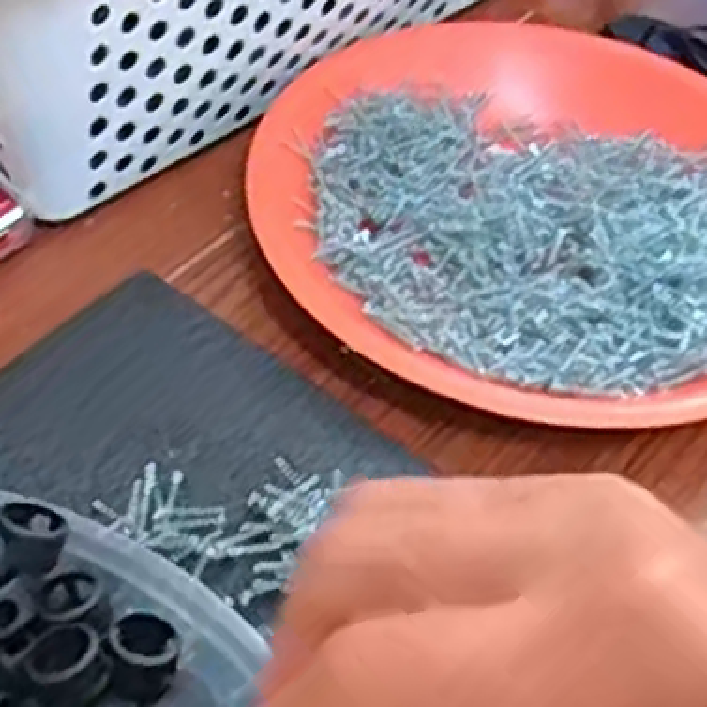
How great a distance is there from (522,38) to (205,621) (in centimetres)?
28.2

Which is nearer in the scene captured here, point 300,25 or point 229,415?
point 229,415

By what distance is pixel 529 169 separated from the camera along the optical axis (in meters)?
0.420

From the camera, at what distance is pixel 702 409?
344mm

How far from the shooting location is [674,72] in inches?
17.28

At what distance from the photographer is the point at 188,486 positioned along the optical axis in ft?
1.048

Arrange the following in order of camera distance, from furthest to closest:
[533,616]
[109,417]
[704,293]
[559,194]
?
[559,194]
[704,293]
[109,417]
[533,616]

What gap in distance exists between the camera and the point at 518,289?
37.7 cm

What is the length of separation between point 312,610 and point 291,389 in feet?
0.515

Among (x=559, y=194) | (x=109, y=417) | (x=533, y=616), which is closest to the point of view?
(x=533, y=616)

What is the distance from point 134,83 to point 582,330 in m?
0.162

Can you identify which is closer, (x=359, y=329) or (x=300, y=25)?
(x=359, y=329)

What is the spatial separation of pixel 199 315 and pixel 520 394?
0.103m

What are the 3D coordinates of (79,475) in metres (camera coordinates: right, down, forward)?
(-0.077, 0.034, 0.320)

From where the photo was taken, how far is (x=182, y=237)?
0.401 meters

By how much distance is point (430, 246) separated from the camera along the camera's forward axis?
0.391 m

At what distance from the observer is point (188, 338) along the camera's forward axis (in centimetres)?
35.7

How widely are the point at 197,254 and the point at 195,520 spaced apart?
0.386 ft

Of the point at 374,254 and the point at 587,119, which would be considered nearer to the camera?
the point at 374,254

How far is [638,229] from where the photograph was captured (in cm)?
38.9

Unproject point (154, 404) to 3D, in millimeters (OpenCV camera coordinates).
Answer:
(-59, 15, 338)

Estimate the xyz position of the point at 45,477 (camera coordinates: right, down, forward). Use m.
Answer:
(-0.086, 0.035, 0.318)
